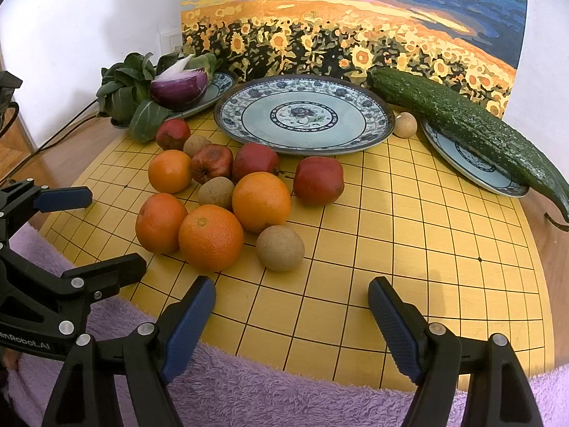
Check whether the kiwi located at (x=279, y=244) measures more than 5 centimeters from side to side. Return JSON.
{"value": false}
What's the depth to the blue-patterned plate located at (x=297, y=115) in centimetres? Return JSON.
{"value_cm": 22.6}
I'm trying to tell which is farther from the camera, the purple fuzzy cloth located at (x=243, y=410) or the orange located at (x=262, y=202). Return JSON.
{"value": "orange"}
